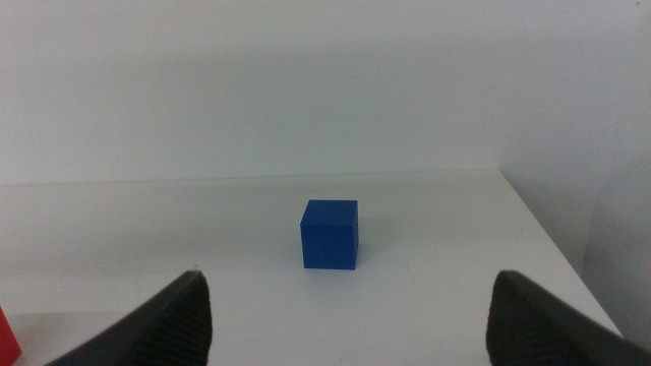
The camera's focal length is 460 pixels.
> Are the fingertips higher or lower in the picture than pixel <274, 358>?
Higher
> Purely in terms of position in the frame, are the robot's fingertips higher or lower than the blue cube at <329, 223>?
Lower
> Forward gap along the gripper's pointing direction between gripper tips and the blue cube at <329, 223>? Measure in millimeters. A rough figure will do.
About 284 millimetres
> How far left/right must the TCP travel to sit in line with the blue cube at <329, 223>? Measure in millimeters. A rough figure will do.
5 millimetres to the left
